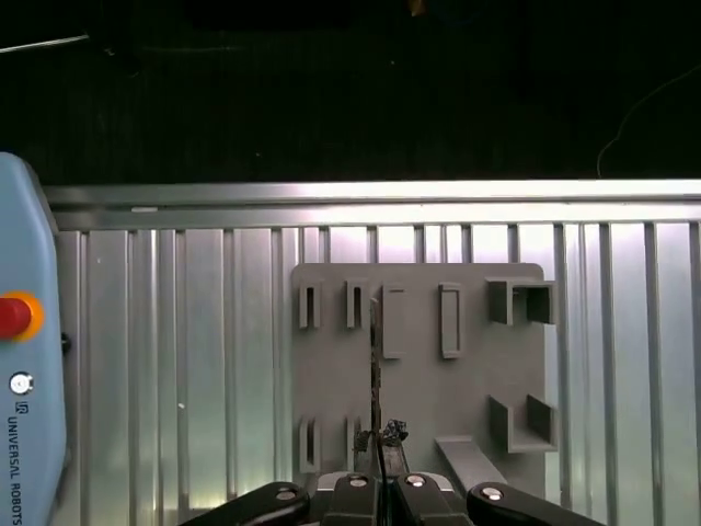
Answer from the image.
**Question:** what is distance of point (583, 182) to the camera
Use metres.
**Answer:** 0.367 m

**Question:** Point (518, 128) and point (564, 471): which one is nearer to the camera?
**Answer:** Point (564, 471)

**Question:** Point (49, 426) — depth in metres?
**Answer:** 0.315 m

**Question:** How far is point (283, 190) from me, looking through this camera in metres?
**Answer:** 0.360 m

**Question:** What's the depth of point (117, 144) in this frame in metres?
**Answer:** 1.128 m

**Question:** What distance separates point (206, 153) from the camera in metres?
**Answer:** 1.138 m

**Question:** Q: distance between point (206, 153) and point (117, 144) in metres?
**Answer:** 0.233 m

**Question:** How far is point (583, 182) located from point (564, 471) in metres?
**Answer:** 0.245 m

